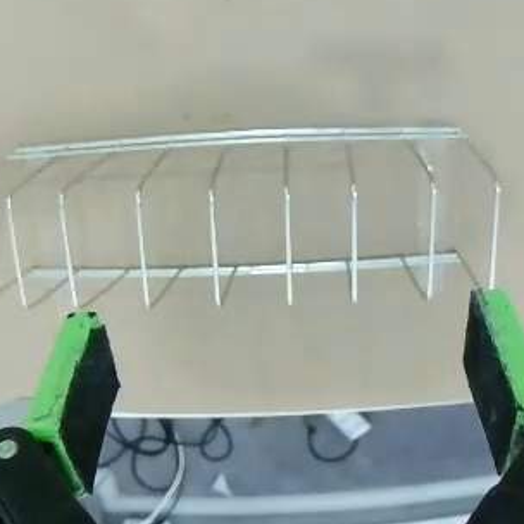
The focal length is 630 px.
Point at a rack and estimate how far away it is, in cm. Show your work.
Location: (221, 209)
Opposite edges: (222, 132), (228, 296)
Size in pixels = sqrt((228 - 222)^2 + (296 - 132)^2) = 164 px
Real size: about 11.2 cm
Depth = focal length * real size / size in pixels = 630 * 11.2 / 164 = 43.0 cm
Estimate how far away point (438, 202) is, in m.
0.408
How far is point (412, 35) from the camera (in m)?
0.385
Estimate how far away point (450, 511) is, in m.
1.485
